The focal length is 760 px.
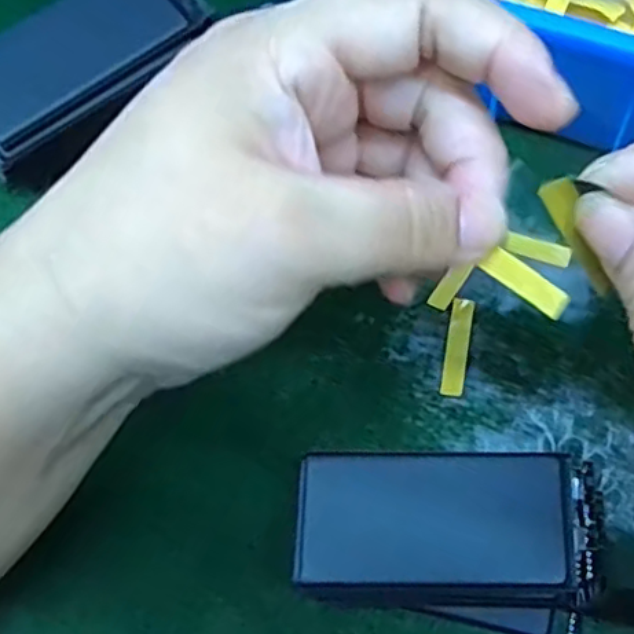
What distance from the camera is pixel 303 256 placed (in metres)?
0.152

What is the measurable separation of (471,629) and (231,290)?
13.8 cm

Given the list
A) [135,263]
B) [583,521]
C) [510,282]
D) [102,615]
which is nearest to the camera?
[135,263]

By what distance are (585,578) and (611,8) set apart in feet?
0.661

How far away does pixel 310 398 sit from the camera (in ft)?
0.847

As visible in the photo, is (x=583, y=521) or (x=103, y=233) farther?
(x=583, y=521)

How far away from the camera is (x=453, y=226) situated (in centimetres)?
16.5

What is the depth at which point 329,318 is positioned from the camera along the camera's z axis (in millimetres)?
268

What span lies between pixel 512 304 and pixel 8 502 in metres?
0.164

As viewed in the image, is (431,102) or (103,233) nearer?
(103,233)

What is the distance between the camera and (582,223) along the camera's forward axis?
154 mm

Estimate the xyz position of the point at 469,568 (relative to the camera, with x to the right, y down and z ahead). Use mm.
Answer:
(42, 69, 201)

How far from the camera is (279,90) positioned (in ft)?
0.520

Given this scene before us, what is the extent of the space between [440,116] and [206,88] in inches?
2.12

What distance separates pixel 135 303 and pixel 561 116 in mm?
96

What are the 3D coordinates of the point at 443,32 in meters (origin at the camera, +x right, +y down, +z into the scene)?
(0.027, -0.059, 0.160)

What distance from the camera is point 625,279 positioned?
5.76 inches

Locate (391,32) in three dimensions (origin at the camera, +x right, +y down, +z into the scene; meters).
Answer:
(0.016, -0.058, 0.160)

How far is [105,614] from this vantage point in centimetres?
24.2

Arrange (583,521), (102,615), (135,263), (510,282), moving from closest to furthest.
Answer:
(135,263) → (510,282) → (583,521) → (102,615)

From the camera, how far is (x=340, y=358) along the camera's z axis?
262mm

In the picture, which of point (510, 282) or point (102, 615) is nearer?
point (510, 282)

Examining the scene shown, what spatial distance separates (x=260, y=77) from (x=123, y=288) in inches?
1.92
